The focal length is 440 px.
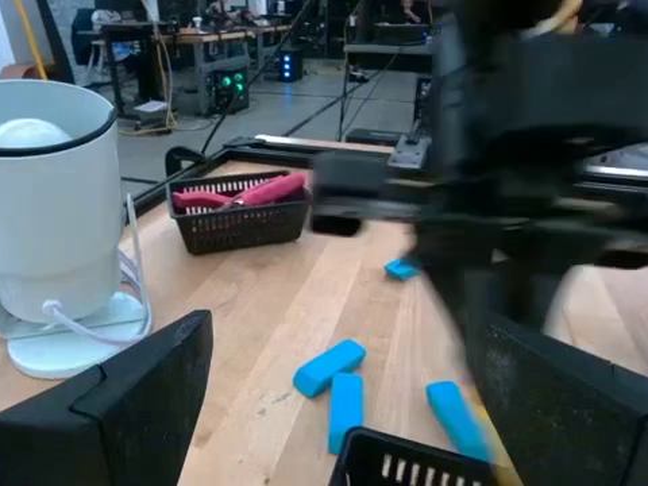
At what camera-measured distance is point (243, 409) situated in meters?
0.299

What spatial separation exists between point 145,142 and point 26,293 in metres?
4.268

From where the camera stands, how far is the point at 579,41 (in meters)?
0.162

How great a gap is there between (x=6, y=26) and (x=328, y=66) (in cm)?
333.7

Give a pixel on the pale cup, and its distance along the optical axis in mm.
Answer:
(30, 203), 251 mm

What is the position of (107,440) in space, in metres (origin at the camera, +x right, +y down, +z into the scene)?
(-0.030, 0.028, 0.058)

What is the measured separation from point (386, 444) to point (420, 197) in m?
0.124

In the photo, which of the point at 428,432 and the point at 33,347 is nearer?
the point at 428,432

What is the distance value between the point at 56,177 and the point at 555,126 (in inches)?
10.11

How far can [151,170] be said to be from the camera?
3439mm

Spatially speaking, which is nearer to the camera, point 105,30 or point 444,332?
point 444,332

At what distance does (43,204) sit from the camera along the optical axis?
0.838 feet

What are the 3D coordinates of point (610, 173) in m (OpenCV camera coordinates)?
(0.447, -0.109, 0.710)

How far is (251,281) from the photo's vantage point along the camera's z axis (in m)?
0.447

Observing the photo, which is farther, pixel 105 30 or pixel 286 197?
pixel 105 30

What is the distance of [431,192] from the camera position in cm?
20.5

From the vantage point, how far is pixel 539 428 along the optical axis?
8.0 centimetres

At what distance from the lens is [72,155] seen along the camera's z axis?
24.8 cm
